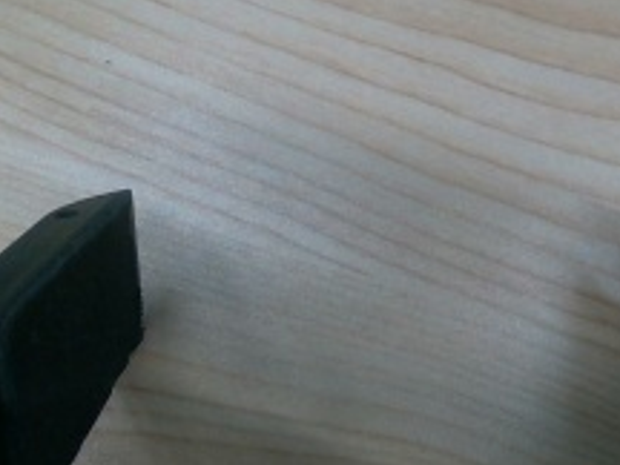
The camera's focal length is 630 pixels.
> Please tell me the depth of pixel (x=225, y=337) as seen from the camera.
10.2 centimetres
> please estimate depth for pixel (x=483, y=400)
9.7 centimetres
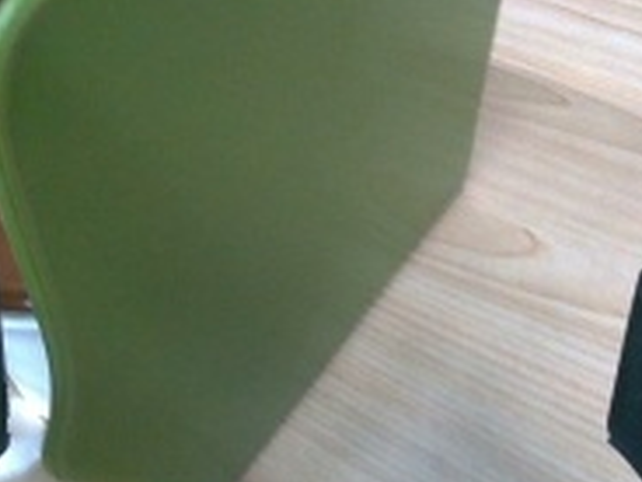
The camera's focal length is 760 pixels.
> Please tell me the depth of pixel (x=371, y=19) as seen from the camera.
13.0 centimetres
> please estimate depth for pixel (x=312, y=61)
11.7 centimetres
